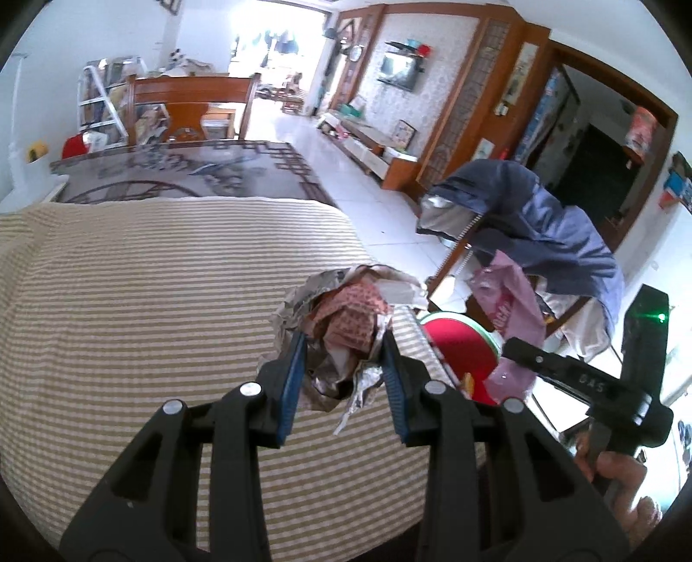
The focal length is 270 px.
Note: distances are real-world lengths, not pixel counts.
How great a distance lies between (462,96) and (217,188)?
2522mm

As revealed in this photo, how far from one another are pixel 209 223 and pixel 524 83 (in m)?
2.481

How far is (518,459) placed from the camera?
43 millimetres

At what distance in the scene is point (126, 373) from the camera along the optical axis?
18.4 centimetres

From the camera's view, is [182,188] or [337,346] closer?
[337,346]

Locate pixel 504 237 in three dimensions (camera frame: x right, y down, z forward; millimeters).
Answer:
(403, -83, 578)

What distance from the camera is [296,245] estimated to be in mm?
402

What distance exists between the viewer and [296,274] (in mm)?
357

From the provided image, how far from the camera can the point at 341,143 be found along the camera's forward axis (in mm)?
3221

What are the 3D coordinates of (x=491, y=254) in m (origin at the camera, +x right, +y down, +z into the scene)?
(0.389, -0.044, 0.625)

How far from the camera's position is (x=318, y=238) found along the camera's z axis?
433mm

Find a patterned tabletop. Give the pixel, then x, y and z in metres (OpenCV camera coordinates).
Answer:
[173,173], at (-0.369, -0.211, 0.461)

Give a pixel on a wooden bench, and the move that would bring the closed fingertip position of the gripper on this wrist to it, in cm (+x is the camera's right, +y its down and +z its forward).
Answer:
(190, 108), offset (-45.2, -51.3, 44.8)

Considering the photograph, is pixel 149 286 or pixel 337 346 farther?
pixel 149 286

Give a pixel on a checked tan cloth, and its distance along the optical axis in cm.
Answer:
[130, 311], 23.1 cm

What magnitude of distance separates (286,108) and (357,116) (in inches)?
65.07

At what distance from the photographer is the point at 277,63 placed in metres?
3.783

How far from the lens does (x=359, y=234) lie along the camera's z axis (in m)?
1.922

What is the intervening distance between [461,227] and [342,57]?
15.053 ft

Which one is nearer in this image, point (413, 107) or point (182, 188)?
point (182, 188)
